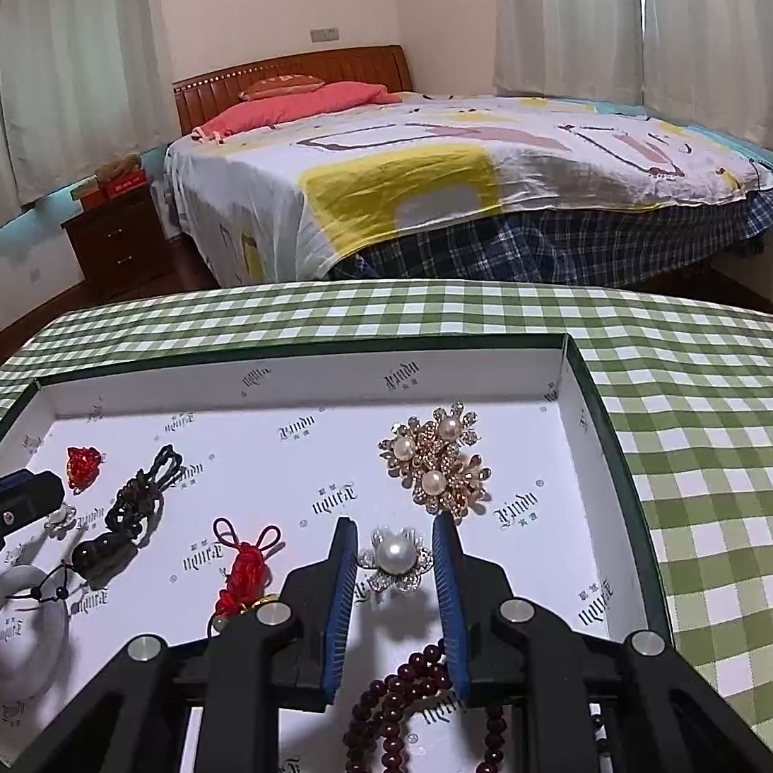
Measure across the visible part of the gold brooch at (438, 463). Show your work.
Actual size ≈ 4.1 cm
Edge pixels: (425, 423), (457, 521)
Size in pixels = √((457 − 425)² + (521 − 423)²) = 103 px
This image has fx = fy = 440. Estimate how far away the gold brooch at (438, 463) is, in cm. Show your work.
Depth = focal length × actual size / size in pixels = 440 × 4.1 / 103 = 17.5 cm
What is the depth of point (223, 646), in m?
0.064
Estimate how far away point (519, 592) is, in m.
0.135
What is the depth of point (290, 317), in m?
0.321
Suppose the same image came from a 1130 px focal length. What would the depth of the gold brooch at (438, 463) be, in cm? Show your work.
Depth = focal length × actual size / size in pixels = 1130 × 4.1 / 103 = 45.0 cm
